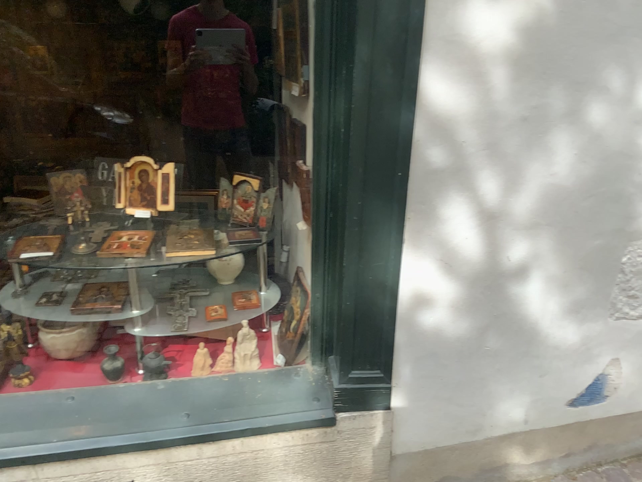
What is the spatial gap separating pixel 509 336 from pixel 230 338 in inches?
36.3

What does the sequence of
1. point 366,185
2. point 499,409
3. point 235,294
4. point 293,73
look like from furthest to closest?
point 235,294 → point 499,409 → point 293,73 → point 366,185

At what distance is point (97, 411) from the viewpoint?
1478mm

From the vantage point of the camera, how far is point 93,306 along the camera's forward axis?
1623 mm

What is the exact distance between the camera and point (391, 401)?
157cm

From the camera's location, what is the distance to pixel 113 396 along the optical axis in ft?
5.02

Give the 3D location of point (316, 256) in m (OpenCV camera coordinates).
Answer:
(0.00, 0.05, 1.64)

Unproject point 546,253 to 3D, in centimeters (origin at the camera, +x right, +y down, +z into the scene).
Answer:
(66, 3, 151)

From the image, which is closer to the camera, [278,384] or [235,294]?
[278,384]

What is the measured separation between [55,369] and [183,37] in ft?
3.58

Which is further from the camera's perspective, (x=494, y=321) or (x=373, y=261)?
(x=494, y=321)

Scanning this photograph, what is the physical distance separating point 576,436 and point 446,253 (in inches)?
35.8

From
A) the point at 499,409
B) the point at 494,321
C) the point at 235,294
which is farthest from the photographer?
the point at 235,294

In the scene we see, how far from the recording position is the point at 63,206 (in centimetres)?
181

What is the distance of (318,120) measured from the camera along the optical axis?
1.46 meters

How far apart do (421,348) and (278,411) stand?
448mm

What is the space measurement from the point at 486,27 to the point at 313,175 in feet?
1.95

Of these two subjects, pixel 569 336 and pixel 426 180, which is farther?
pixel 569 336

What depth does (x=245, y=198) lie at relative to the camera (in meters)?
1.83

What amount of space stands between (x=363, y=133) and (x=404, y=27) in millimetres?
250

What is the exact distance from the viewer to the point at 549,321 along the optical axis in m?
1.61

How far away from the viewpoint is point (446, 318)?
1.52m

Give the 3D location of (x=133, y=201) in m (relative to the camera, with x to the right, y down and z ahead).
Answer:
(-0.62, -0.14, 1.82)
